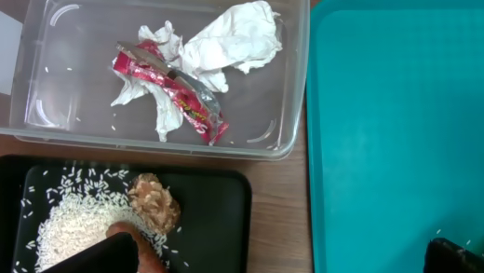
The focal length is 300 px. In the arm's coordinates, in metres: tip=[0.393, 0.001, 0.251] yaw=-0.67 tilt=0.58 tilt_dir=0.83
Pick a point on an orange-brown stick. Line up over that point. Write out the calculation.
Orange-brown stick: pixel (154, 267)
Where the gripper would land: (270, 199)
Error right in the image: about -0.120 m
Error up in the image: about -0.071 m
Image right, in the arm's axes = (cos(yaw), sin(yaw)) = (cos(-0.67), sin(-0.67)) = (0.784, -0.621)
Image up, in the arm's axes = (-sin(yaw), cos(yaw)) = (0.621, 0.784)
Move = error right * image right + error up * image up = -0.120 * (0.784, -0.621) + (-0.071) * (0.621, 0.784) = (-0.138, 0.019) m
Goal = tip + move = (0.393, 0.001) + (-0.138, 0.019) = (0.255, 0.020) m
Distance to move = sqrt((-0.138)^2 + 0.019^2) = 0.139 m
Lined up before moving (within 0.02 m)? 0.139 >= 0.02, so no
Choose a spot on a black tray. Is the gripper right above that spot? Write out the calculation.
Black tray: pixel (216, 226)
Where the gripper would land: (270, 199)
Error right in the image: about -0.060 m
Error up in the image: about -0.031 m
Image right, in the arm's axes = (cos(yaw), sin(yaw)) = (cos(-0.67), sin(-0.67)) = (0.784, -0.621)
Image up, in the arm's axes = (-sin(yaw), cos(yaw)) = (0.621, 0.784)
Move = error right * image right + error up * image up = -0.060 * (0.784, -0.621) + (-0.031) * (0.621, 0.784) = (-0.066, 0.013) m
Goal = tip + move = (0.393, 0.001) + (-0.066, 0.013) = (0.327, 0.014) m
Distance to move = sqrt((-0.066)^2 + 0.013^2) = 0.067 m
Lined up (within 0.02 m)? 0.067 >= 0.02, so no
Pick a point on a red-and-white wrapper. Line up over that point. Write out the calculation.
Red-and-white wrapper: pixel (174, 96)
Where the gripper would land: (270, 199)
Error right in the image: about -0.106 m
Error up in the image: about 0.111 m
Image right, in the arm's axes = (cos(yaw), sin(yaw)) = (cos(-0.67), sin(-0.67)) = (0.784, -0.621)
Image up, in the arm's axes = (-sin(yaw), cos(yaw)) = (0.621, 0.784)
Move = error right * image right + error up * image up = -0.106 * (0.784, -0.621) + 0.111 * (0.621, 0.784) = (-0.014, 0.153) m
Goal = tip + move = (0.393, 0.001) + (-0.014, 0.153) = (0.379, 0.154) m
Distance to move = sqrt((-0.014)^2 + 0.153^2) = 0.154 m
Lined up before moving (within 0.02 m)? 0.154 >= 0.02, so no
